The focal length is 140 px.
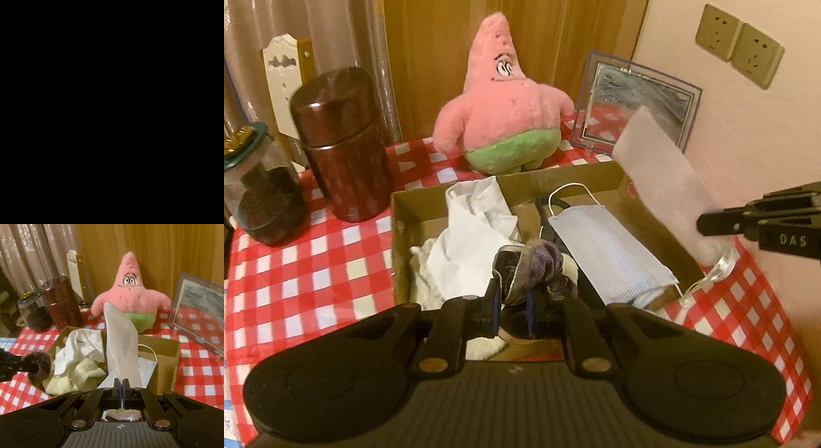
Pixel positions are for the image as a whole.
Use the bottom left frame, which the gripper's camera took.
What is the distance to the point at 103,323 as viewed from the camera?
51.8cm

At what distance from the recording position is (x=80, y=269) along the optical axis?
3.016ft

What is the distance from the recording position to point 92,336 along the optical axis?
1.263 feet

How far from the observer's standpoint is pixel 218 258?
1.039 ft

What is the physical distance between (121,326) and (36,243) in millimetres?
1628

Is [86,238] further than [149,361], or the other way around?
[86,238]

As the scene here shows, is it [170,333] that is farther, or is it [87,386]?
[170,333]

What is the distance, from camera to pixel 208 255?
324 mm

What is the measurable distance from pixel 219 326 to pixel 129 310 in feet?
0.806

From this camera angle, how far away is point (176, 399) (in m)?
0.072

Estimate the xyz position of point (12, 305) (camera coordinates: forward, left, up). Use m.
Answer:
(1.878, 1.613, 0.520)

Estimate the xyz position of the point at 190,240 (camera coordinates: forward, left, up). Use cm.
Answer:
(31.7, -22.8, 29.8)

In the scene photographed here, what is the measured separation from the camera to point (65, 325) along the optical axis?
49.9 cm

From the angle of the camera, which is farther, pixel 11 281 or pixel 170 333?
pixel 11 281

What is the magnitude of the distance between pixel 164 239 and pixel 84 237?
0.257 m

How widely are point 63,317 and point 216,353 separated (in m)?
0.495

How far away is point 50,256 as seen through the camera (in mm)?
1295

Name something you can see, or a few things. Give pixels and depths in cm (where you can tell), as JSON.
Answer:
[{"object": "purple-grey furry scrunchie", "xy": [40, 365], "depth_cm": 22.2}, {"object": "white cloth", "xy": [81, 347], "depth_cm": 34.9}, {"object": "shallow cardboard box", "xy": [164, 361], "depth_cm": 35.1}, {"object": "pale yellow towel", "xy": [82, 374], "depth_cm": 28.0}, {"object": "framed mirror", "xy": [211, 315]}, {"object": "white gauze strip", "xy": [123, 345], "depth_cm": 16.0}]
